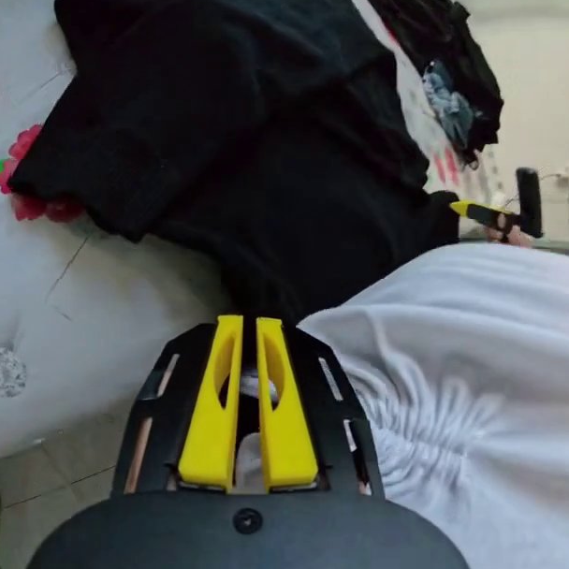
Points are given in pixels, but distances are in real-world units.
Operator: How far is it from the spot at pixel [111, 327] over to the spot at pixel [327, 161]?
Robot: approx 31.6 cm
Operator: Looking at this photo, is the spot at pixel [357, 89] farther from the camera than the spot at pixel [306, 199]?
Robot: Yes
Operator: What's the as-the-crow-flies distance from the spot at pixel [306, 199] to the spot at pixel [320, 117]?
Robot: The distance is about 12.7 cm.
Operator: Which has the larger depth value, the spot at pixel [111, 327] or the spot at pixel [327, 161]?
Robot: The spot at pixel [327, 161] is more distant.
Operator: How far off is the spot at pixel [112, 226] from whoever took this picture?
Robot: It's 17.6 cm away.
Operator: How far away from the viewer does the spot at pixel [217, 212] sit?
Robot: The spot at pixel [217, 212] sits about 24.4 cm away.
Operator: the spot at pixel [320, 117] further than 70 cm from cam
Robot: No
